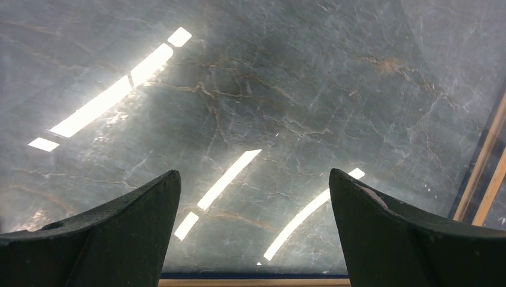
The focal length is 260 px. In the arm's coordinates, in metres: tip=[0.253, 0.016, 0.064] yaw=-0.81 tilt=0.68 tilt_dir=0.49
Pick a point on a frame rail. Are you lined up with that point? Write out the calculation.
Frame rail: at (480, 161)
Going straight down, the gripper lands at: (239, 152)
Error right in the image ≈ 0.247 m
Error up in the image ≈ -0.025 m
Image right, in the arm's axes = (cos(yaw), sin(yaw)) = (cos(-0.81), sin(-0.81)) = (0.689, -0.724)
Image up, in the arm's axes = (-sin(yaw), cos(yaw)) = (0.724, 0.689)
Move = error right · image right + error up · image up = 0.247 · (0.689, -0.724) + (-0.025) · (0.724, 0.689) = (0.152, -0.196) m
Goal = tip + move = (0.253, 0.016) + (0.152, -0.196) = (0.405, -0.180) m
Distance to move = √(0.152² + (-0.196)²) = 0.248 m
Lined up (within 0.02 m)? 0.248 ≥ 0.02, so no
